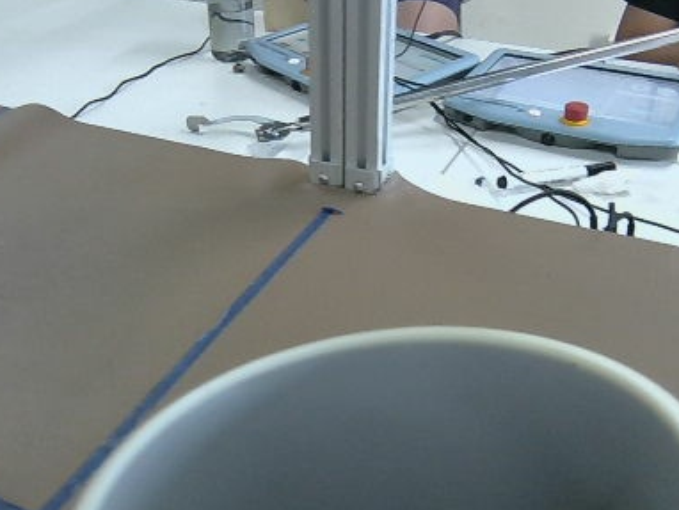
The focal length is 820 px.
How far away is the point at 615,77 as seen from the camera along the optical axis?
3.631 feet

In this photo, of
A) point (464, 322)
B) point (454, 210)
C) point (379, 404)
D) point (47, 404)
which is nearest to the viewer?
point (379, 404)

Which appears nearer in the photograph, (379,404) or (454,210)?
(379,404)

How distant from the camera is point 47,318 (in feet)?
1.829

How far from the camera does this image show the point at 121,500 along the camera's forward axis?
9.8 cm

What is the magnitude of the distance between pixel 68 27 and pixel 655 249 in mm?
1134

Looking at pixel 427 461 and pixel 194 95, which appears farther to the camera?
pixel 194 95

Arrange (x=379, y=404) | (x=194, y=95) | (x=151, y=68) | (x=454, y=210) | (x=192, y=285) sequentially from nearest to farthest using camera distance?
(x=379, y=404) → (x=192, y=285) → (x=454, y=210) → (x=194, y=95) → (x=151, y=68)

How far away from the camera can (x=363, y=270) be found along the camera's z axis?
1.975 ft

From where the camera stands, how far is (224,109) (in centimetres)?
111.5

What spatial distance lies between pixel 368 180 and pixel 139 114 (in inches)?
20.89

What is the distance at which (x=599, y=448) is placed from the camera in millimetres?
104

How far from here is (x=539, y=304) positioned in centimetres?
56.5

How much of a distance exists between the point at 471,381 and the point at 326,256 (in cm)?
50.8

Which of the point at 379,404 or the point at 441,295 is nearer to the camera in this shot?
the point at 379,404

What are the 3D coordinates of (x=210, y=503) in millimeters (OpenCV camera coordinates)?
(-17, 33, 109)

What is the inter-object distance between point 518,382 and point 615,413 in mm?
13

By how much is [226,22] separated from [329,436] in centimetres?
119.4

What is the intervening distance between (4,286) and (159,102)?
0.599 metres

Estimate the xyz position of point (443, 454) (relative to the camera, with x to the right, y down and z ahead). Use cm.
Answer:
(1.5, 2.8, 11.6)

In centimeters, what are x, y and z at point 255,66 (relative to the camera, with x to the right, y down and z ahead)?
(-12.7, -28.4, 124.5)

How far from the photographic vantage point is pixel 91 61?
128.4cm

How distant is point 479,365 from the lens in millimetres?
111
